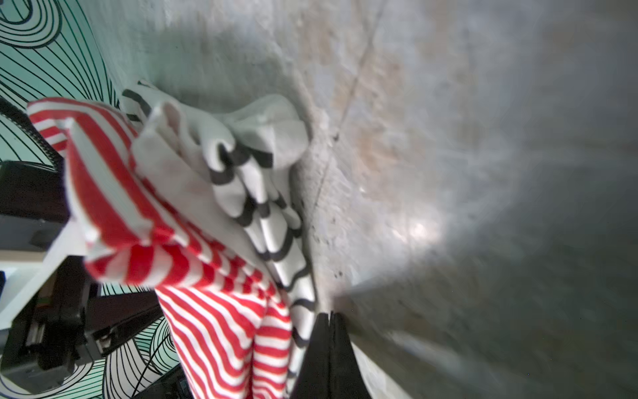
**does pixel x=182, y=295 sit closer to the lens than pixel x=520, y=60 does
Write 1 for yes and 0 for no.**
0

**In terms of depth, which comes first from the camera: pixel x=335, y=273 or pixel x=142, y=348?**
Pixel x=335, y=273.

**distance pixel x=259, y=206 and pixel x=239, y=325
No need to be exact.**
51 millimeters.

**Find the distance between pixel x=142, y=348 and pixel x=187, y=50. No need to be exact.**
680 millimeters.

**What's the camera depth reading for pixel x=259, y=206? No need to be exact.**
75 millimeters.

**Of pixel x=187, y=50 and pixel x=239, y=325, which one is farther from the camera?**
Pixel x=187, y=50.

